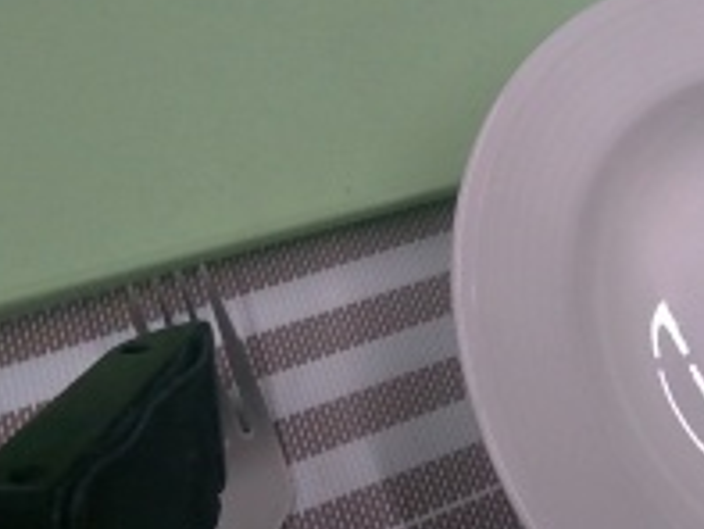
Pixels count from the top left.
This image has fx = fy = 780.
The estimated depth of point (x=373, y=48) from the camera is 0.24 meters.
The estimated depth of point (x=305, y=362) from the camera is 0.20 meters.
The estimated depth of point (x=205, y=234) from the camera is 0.21 meters.
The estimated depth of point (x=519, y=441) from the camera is 0.16 meters.
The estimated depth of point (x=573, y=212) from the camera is 0.19 meters.
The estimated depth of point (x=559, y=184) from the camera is 0.19 meters.
